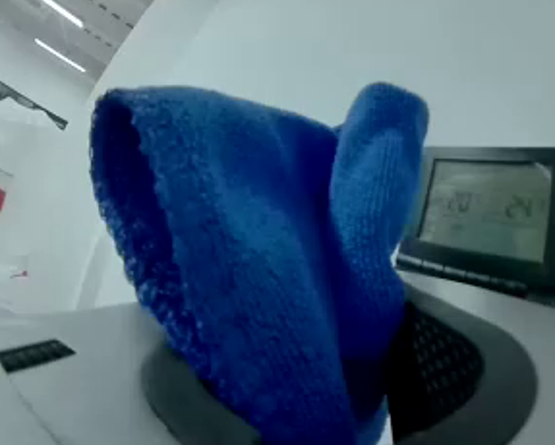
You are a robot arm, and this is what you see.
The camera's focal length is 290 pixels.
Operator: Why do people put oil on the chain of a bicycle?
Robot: Oil reduces friction and wear, and it helps keep the chain from rusting.
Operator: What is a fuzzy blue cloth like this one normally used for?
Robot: Wiping and cleaning surfaces
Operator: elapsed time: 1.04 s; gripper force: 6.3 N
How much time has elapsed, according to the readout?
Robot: The elapsed time is 1.04 s.
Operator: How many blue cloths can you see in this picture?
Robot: There is one blue cloth.
Operator: Say the depth of the point at (x=443, y=157). I need it in cm. Tell me briefly.
Robot: Estimated at 15.6 centimeters.
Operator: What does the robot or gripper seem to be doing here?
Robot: It seems to be holding or handling a blue cloth, perhaps to wipe or move it.
Operator: Find the depth of the spot at pixel (x=490, y=213). I need it in cm. Tell me briefly.
Robot: Roughly 12.9 centimeters from the viewpoint.
